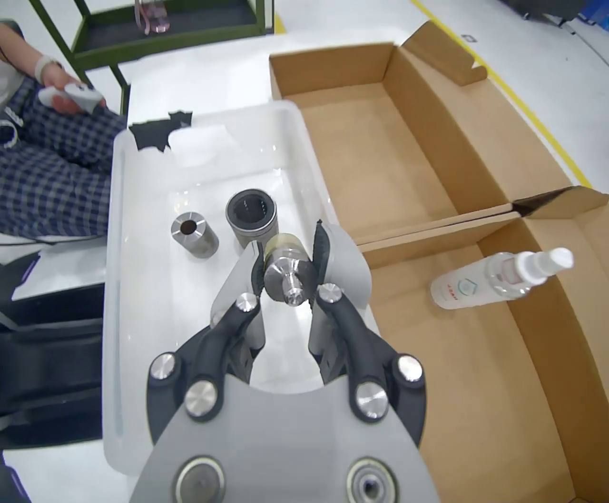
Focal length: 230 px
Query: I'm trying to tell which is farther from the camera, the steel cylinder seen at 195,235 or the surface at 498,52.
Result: The surface at 498,52.
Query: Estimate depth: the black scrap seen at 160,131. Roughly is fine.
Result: 9 inches.
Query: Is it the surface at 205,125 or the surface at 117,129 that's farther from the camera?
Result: The surface at 117,129.
